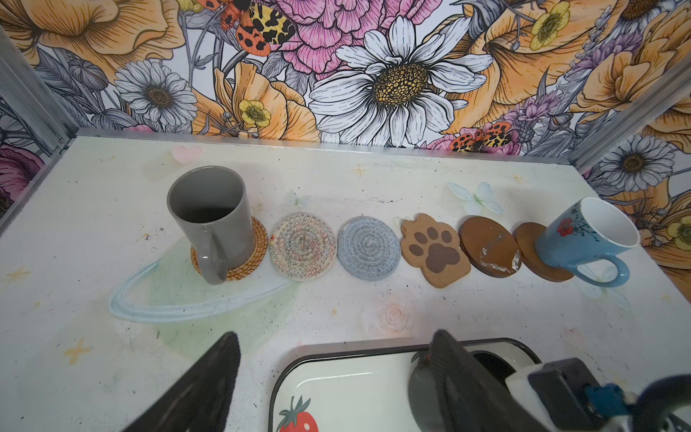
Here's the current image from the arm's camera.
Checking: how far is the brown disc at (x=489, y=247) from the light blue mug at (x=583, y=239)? 119mm.
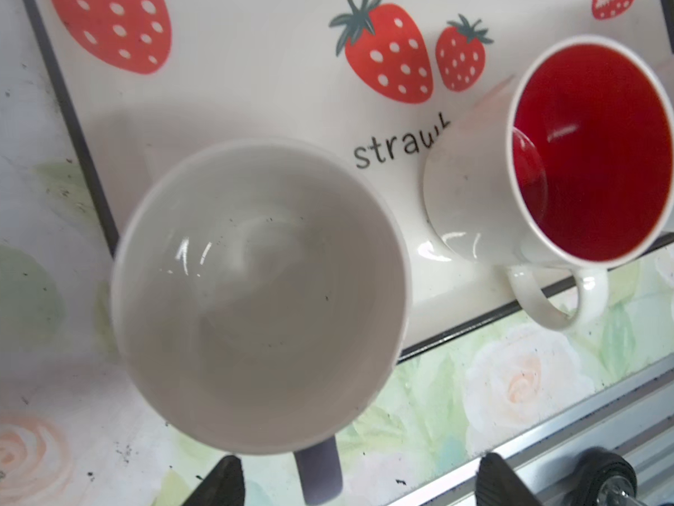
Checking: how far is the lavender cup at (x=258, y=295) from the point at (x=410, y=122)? 123mm.
